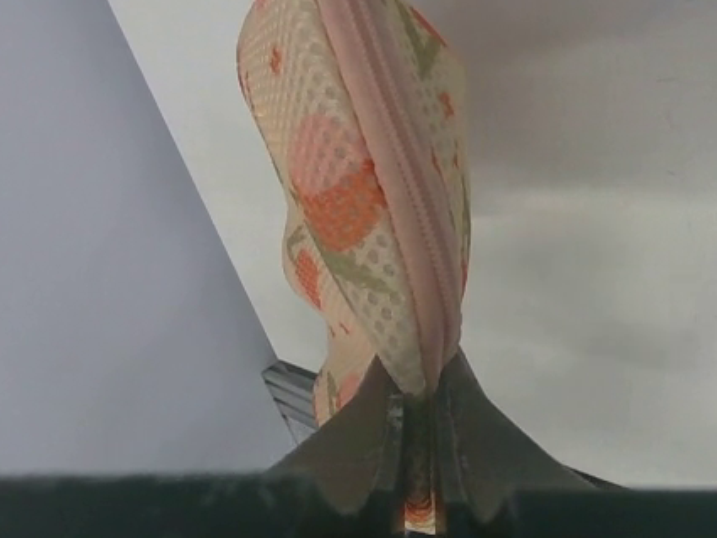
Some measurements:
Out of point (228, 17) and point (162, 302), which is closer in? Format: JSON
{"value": "point (228, 17)"}
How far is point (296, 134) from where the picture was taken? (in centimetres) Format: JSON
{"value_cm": 12.1}
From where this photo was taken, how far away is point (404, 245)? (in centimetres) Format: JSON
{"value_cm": 10.6}
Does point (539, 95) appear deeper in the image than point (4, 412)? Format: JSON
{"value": false}
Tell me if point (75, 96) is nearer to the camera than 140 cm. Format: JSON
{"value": true}
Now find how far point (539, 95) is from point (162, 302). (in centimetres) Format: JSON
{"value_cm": 61.7}
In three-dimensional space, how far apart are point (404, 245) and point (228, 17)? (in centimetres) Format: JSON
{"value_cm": 48.3}
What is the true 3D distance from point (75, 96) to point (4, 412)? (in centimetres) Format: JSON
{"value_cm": 35.2}
